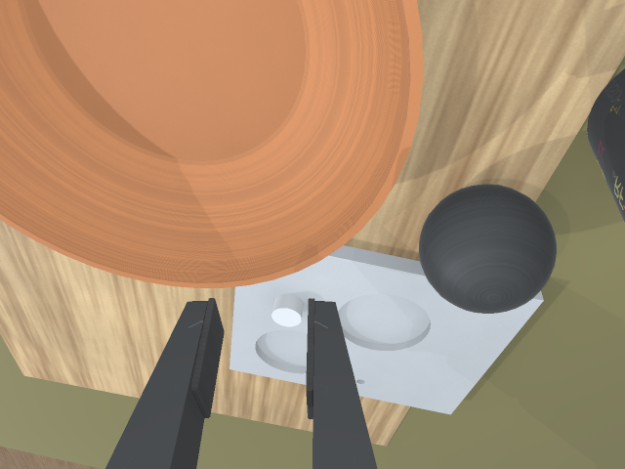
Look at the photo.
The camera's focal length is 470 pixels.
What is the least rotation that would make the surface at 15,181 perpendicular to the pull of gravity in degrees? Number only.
60

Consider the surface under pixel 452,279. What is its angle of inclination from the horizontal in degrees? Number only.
37

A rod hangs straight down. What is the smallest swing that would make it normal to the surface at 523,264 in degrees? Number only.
36

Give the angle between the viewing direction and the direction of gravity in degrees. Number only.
44

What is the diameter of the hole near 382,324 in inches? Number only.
1.7

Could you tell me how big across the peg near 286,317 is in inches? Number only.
0.5

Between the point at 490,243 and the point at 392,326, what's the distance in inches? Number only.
3.8

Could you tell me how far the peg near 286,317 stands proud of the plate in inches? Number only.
0.3

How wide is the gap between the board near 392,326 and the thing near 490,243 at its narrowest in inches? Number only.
0.6

